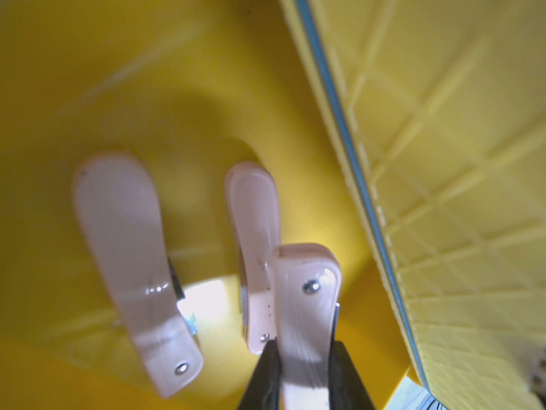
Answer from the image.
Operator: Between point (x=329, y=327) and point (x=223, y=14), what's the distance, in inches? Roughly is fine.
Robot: roughly 4 in
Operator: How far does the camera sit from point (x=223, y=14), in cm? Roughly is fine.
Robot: roughly 9 cm
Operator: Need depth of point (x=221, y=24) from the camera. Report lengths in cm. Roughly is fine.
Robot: roughly 9 cm
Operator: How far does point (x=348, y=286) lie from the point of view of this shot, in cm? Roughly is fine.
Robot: roughly 17 cm
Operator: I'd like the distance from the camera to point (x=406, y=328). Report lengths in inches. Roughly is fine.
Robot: roughly 3 in
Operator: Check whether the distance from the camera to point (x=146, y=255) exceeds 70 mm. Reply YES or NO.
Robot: YES
